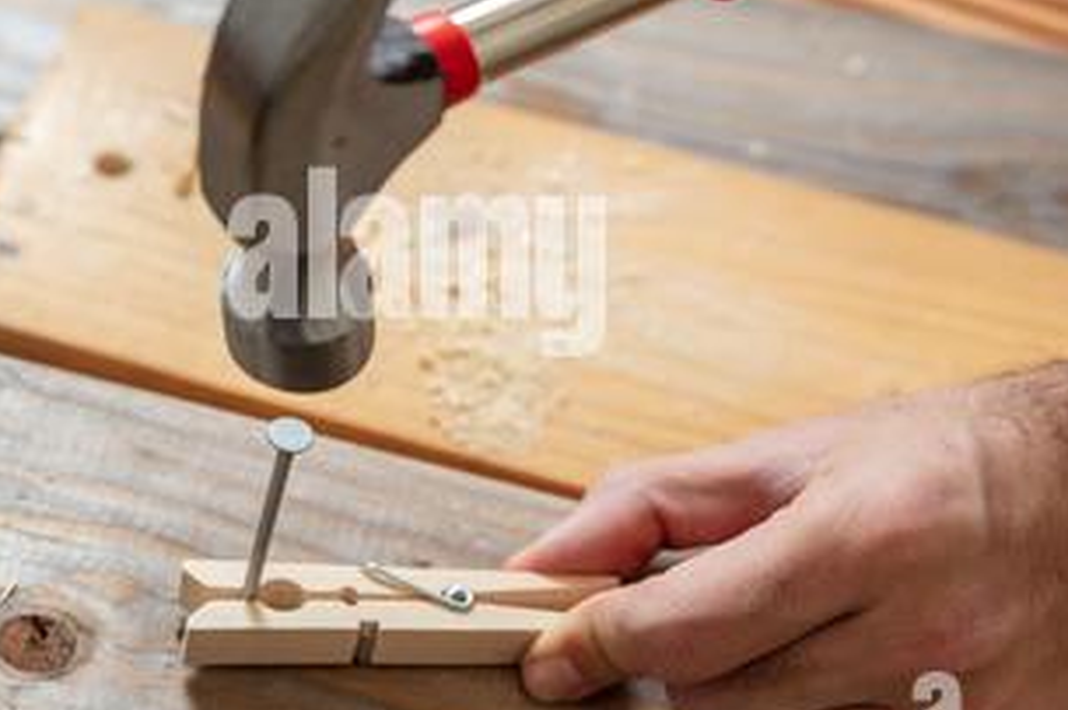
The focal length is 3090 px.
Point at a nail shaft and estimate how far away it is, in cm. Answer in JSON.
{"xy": [271, 501], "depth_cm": 50.4}
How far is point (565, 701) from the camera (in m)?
0.52
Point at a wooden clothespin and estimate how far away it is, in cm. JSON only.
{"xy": [369, 613], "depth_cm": 51.4}
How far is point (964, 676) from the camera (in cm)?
50.5
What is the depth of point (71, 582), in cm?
51.7
